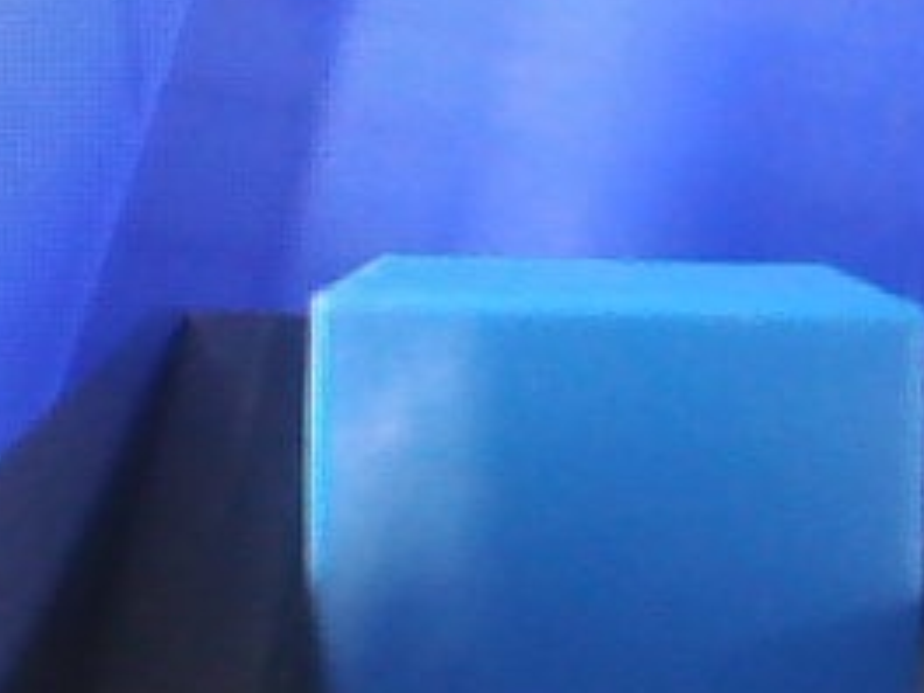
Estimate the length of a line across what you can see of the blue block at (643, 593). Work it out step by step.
Actual size ~ 3.3 cm
Edges: (315, 588), (920, 599)
Apparent size = sqrt((920 - 315)**2 + (599 - 588)**2) = 605 px
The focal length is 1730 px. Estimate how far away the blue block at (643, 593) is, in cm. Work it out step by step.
Distance = focal length * actual size / apparent size = 1730 * 3.3 / 605 = 9.4 cm
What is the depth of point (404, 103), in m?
0.357
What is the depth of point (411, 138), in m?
0.353
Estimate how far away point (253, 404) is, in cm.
10.8
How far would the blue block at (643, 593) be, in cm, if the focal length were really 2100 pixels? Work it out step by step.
Distance = focal length * actual size / apparent size = 2100 * 3.3 / 605 = 11.5 cm
